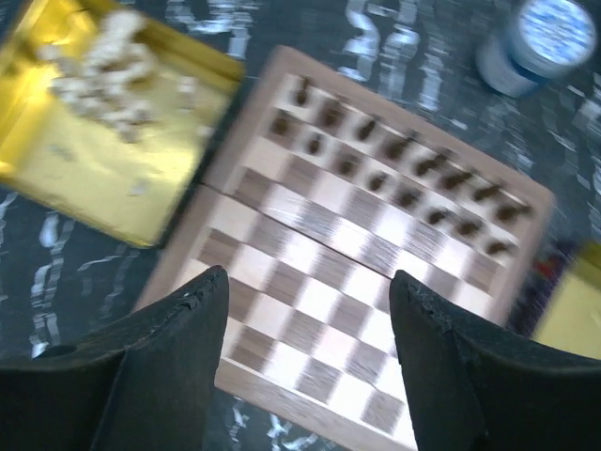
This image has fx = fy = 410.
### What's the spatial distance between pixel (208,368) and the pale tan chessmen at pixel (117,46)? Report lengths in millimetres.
About 303 millimetres.

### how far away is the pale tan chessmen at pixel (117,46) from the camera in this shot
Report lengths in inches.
Approximately 13 inches.

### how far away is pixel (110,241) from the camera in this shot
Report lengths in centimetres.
I'd say 36 centimetres.

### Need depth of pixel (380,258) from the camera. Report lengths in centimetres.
I'd say 35 centimetres.

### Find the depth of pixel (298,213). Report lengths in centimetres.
I'd estimate 35 centimetres.

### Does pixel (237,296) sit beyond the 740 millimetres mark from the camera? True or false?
false

